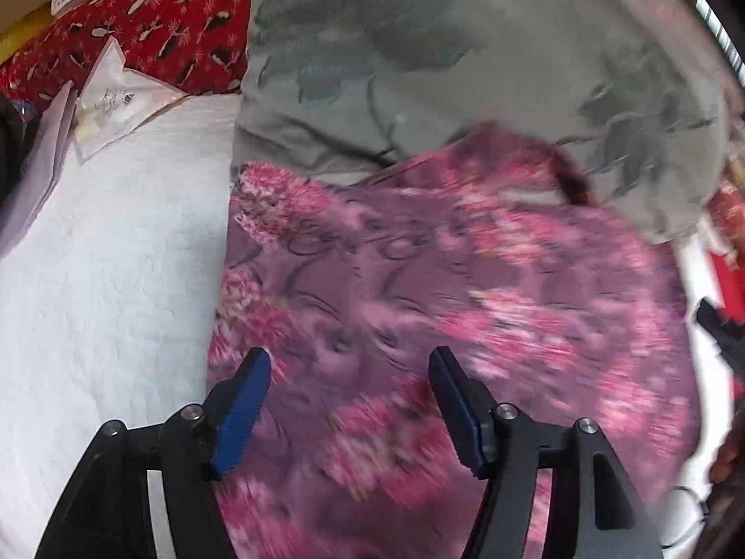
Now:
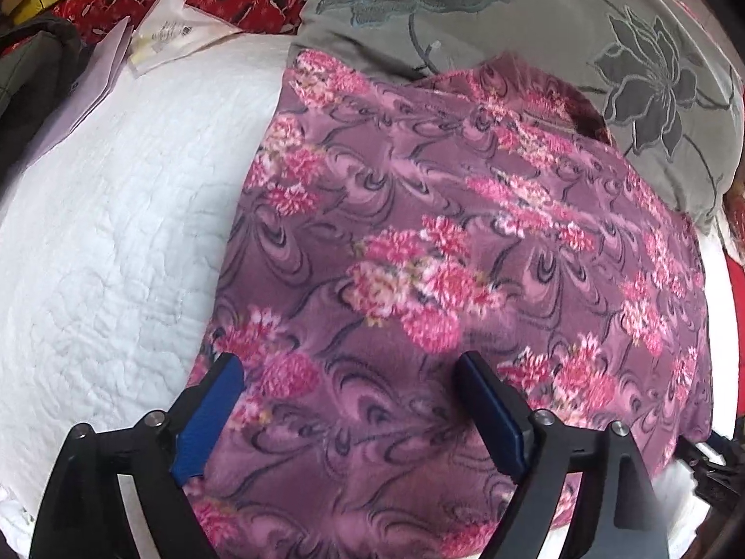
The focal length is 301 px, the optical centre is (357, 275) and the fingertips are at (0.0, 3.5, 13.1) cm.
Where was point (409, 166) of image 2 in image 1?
[380, 310]
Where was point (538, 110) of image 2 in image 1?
[519, 180]
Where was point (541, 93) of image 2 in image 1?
[523, 160]
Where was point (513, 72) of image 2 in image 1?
[492, 147]
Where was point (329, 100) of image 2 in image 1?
[284, 229]
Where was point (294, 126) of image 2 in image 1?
[248, 279]
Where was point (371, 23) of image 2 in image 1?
[323, 99]
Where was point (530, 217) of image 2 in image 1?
[510, 347]
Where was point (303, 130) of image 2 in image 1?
[260, 280]
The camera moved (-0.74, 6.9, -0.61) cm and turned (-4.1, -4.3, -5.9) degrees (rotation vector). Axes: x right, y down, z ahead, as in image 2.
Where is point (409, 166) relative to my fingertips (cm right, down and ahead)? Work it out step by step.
In image 1: (380, 310)
Lens distortion: small
Without the rotation = (380, 310) rotated by (4.1, 4.3, 5.9) degrees = (400, 292)
Shift in y = 292 - 166 = 126 px
Pixels from centre = 292 - 275 = 17 px
Depth = (focal length × move down - pixels from centre × move ahead) / shift = (301 × 6.9 - 17 × (-0.61)) / 126 = (2076.9 - (-10.37)) / 126 = 2087.27 / 126 = 16.6 cm
Right of the camera ≈ 3.0 cm
Down from the camera ≈ -6.4 cm
From the fingertips = (right, down, depth) - fingertips = (3.0, -6.4, 16.6) - (0.0, 3.5, 13.1) = (3.0, -9.9, 3.5) cm
Would closing now pinch that exact spot? no
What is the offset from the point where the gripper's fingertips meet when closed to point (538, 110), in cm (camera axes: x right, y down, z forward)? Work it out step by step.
In image 1: (519, 180)
Lens distortion: too large to triangulate
Depth ≈ 18.8 cm
Right of the camera ≈ 15.0 cm
Down from the camera ≈ -13.7 cm
From the fingertips = (right, down, depth) - fingertips = (15.0, -13.7, 18.8) - (0.0, 3.5, 13.1) = (15.0, -17.2, 5.7) cm
Would closing now pinch that exact spot? no
